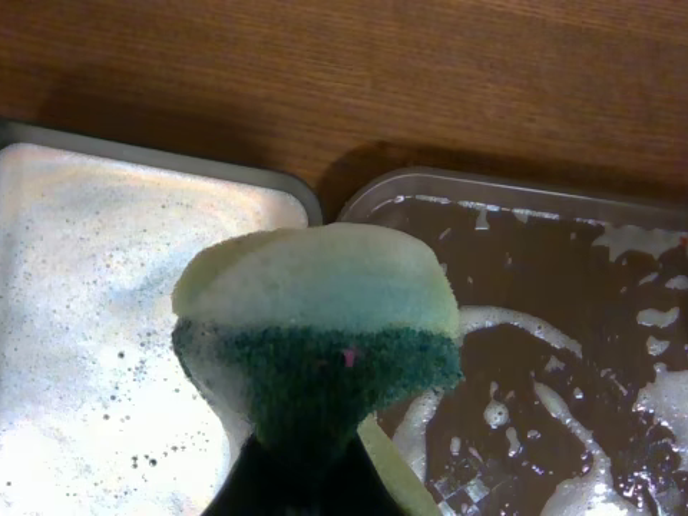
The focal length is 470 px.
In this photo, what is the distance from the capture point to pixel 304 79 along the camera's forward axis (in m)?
0.256

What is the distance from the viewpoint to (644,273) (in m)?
0.277

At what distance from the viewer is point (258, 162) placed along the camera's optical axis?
25.6 cm

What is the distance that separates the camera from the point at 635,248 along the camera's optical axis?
27.6 cm

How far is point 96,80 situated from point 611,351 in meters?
0.329

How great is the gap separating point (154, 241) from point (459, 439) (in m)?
0.207

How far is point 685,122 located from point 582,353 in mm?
143

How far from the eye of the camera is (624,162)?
0.903 feet

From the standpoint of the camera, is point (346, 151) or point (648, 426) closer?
point (346, 151)

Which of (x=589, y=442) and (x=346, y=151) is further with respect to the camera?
(x=589, y=442)

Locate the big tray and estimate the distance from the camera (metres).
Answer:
(594, 228), 0.273 metres

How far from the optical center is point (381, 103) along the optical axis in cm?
26.1

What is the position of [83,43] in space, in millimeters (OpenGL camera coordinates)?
(-143, 118, -243)

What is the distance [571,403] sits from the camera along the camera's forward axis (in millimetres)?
279

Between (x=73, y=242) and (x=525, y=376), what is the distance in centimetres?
26.5

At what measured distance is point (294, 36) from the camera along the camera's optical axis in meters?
0.254

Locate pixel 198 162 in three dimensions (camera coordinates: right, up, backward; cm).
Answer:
(-7.0, 4.6, -21.8)
